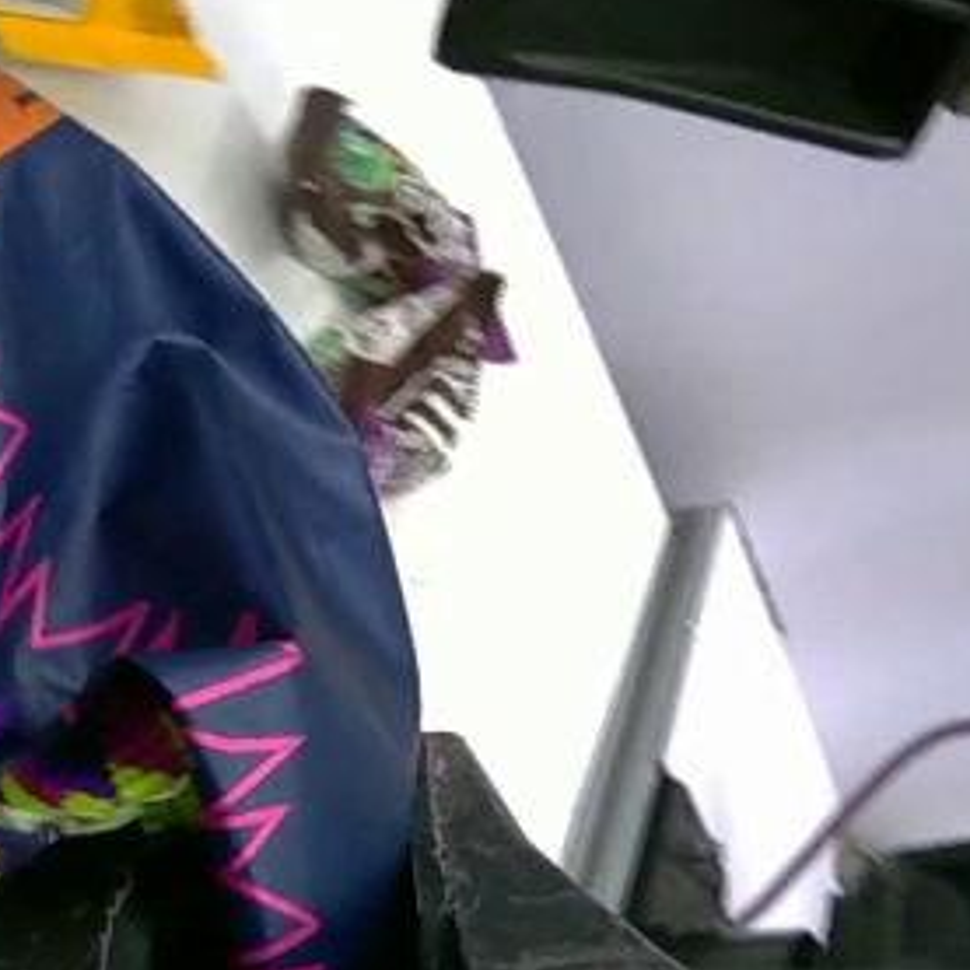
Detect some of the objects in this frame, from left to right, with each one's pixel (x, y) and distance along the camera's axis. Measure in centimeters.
1. brown candy wrapper: [358, 211]; 38.0 cm
2. brown candy wrapper: [407, 372]; 40.7 cm

